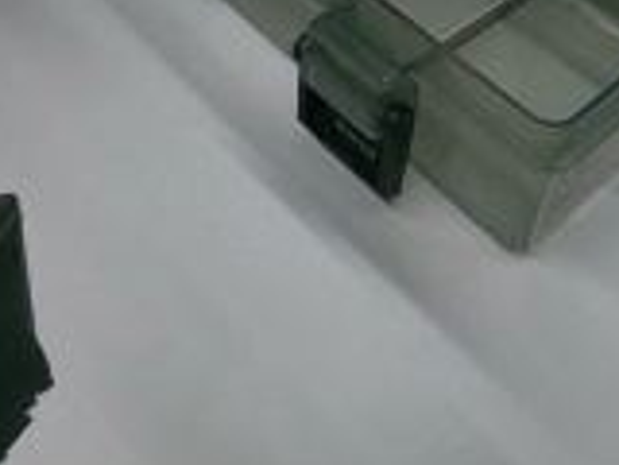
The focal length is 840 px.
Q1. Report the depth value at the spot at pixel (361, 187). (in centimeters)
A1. approximately 16.8 cm

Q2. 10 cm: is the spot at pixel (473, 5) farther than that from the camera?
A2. yes

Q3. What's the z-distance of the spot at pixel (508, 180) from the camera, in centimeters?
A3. approximately 14.0 cm

